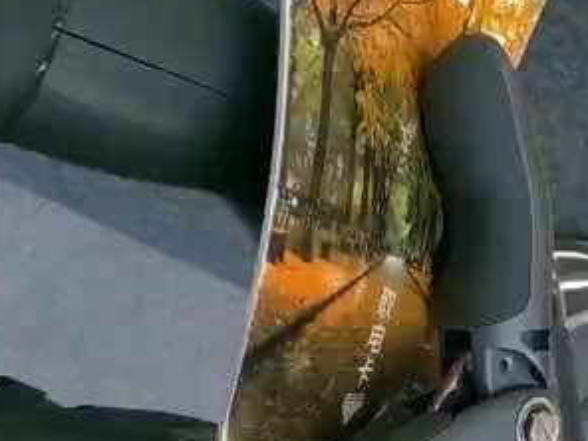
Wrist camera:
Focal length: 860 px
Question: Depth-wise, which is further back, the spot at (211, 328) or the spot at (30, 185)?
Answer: Depth comparison of the spot at (211, 328) and the spot at (30, 185): the farther is the spot at (211, 328).

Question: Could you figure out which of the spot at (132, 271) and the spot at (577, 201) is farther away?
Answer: Of the spot at (132, 271) and the spot at (577, 201), the one sitting further away is the spot at (132, 271).

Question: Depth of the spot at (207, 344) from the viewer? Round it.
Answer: The spot at (207, 344) lies at roughly 1.9 m from the camera.

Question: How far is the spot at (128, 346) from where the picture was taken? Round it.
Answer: The camera is separated from the spot at (128, 346) by 1.9 m.

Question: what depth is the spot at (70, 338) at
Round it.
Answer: The range from the camera to the spot at (70, 338) is 1.9 m.

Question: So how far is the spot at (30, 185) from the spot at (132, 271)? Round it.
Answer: As the crow flies, the spot at (30, 185) to the spot at (132, 271) is 0.3 m.

